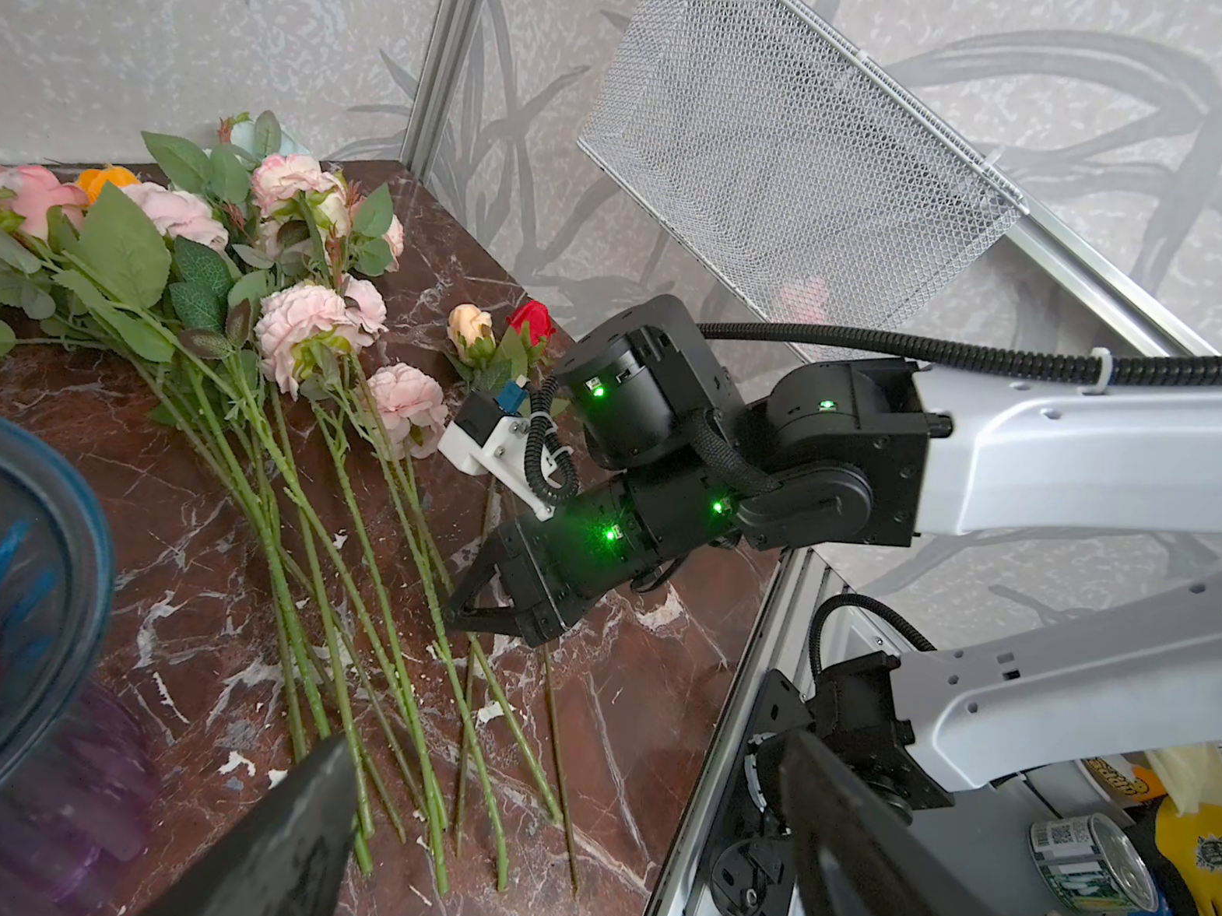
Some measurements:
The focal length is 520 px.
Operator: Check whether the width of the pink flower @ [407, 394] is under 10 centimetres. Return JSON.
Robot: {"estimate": true}
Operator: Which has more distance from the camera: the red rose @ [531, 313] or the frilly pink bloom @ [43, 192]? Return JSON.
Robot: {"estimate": "red rose"}
